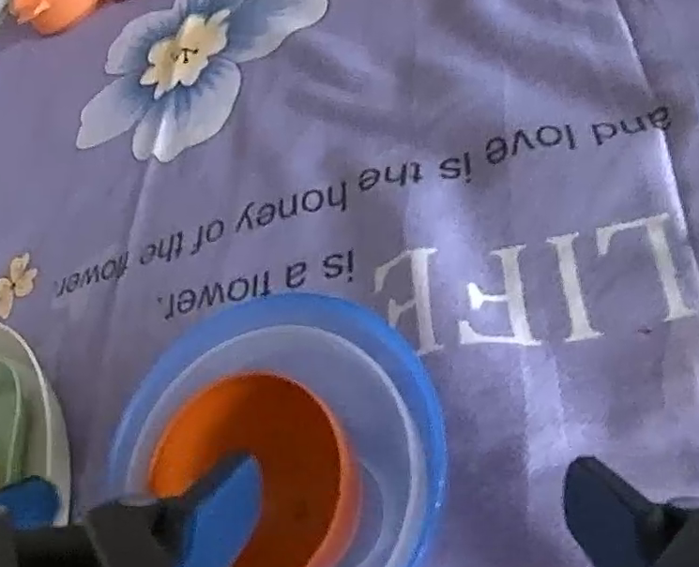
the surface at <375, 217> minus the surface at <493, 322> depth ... 4.1 cm
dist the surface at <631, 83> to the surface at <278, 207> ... 14.8 cm
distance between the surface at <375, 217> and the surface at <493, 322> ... 6.5 cm
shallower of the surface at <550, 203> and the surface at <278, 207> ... the surface at <550, 203>
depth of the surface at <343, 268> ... 25.5 cm
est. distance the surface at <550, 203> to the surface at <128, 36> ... 33.0 cm
